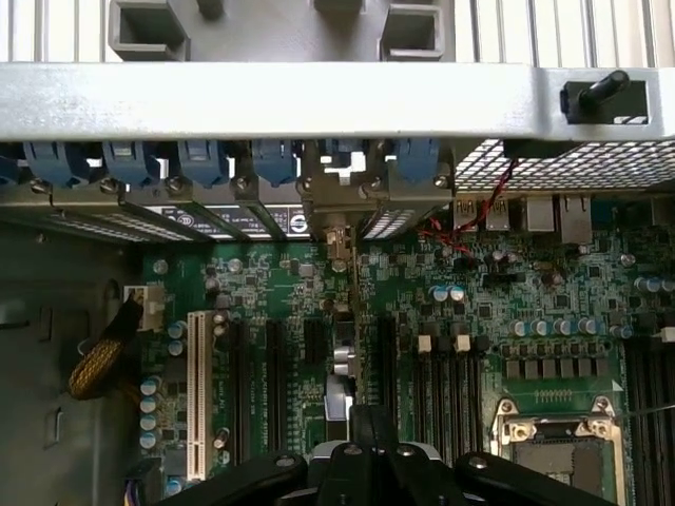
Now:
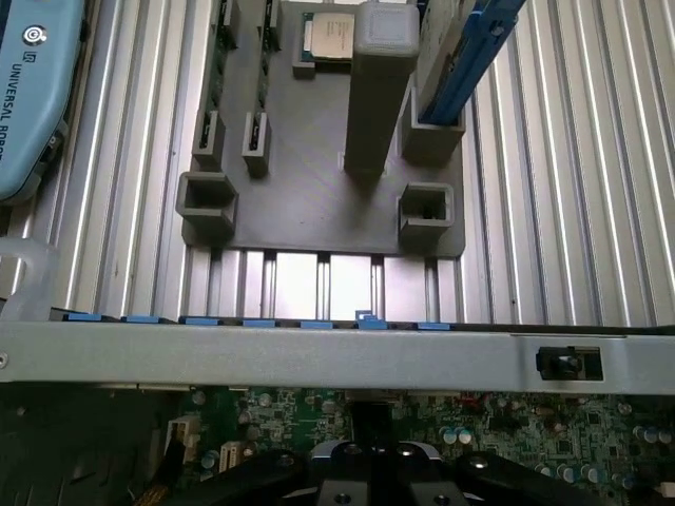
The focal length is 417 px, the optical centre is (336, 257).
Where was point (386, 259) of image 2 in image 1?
hidden
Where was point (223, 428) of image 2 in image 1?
[190, 298]
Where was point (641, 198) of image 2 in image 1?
[661, 35]
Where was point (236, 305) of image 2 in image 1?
hidden
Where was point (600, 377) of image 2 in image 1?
[644, 119]
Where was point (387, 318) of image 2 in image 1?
hidden
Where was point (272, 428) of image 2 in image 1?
[245, 295]
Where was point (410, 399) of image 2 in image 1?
[397, 258]
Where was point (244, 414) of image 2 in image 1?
[212, 280]
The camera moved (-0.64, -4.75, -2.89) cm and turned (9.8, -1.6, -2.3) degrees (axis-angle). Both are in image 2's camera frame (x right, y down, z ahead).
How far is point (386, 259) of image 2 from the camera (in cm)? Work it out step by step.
In image 1: hidden, so can't triangulate
Estimated depth ≈ 30.7 cm
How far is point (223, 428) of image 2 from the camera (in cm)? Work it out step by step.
In image 1: (190, 298)
Lens distortion: small
Without the rotation = (190, 298) rotated by (-9.8, 1.6, 2.3) degrees = (196, 365)
Disparity in y = 365 - 428 = -63 px
Pixels from centre = 365 - 257 = 108 px
Depth = (focal length × move down - pixels from centre × move ahead) / disparity = (417 × (-4.75) - 108 × (-2.89)) / (-63) = (-1980.75 - (-312.12)) / (-63) = -1668.63 / (-63) = 26.5 cm
